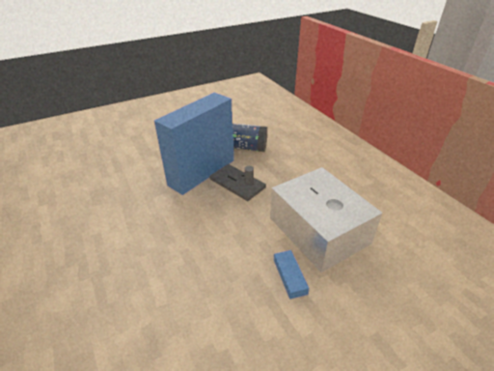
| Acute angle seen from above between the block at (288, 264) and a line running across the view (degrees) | 75 deg |
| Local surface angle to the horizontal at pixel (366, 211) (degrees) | 0 deg |
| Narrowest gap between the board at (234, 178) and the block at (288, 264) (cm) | 15 cm |
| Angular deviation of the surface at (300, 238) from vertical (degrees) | 0 deg |
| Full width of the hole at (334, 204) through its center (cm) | 3 cm |
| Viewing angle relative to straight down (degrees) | 51 deg |
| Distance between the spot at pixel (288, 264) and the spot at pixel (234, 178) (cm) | 24 cm |
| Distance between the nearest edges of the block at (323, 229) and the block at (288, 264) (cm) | 2 cm |
